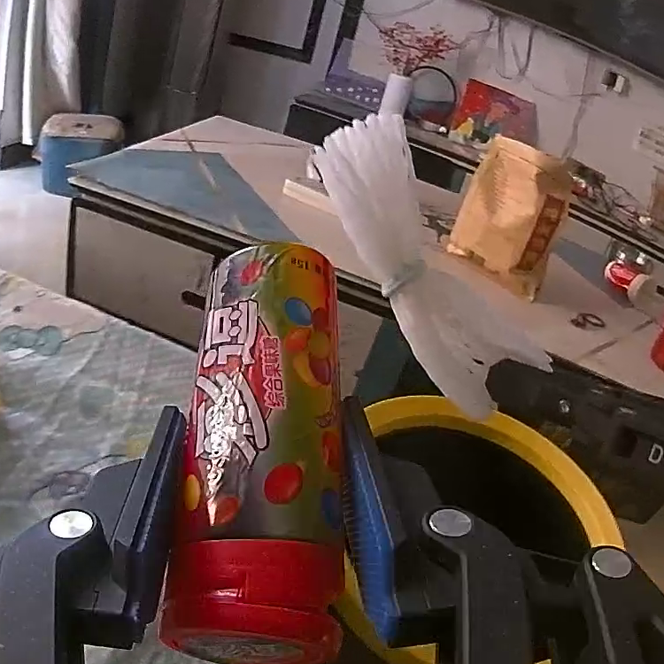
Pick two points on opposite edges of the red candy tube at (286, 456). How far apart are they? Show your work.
Physical span ≈ 3.1 cm
Edge pixels: (184, 452), (345, 459)
Span in the image = √((345 - 184)² + (459 - 452)²) = 161 px
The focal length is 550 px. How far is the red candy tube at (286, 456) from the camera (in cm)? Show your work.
Depth = focal length × physical span / span in the image = 550 × 3.1 / 161 = 10.6 cm
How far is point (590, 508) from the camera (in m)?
0.380
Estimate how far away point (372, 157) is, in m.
0.218
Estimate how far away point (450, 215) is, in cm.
120.2
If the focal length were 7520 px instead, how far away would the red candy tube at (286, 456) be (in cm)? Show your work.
Depth = focal length × physical span / span in the image = 7520 × 3.1 / 161 = 144.8 cm
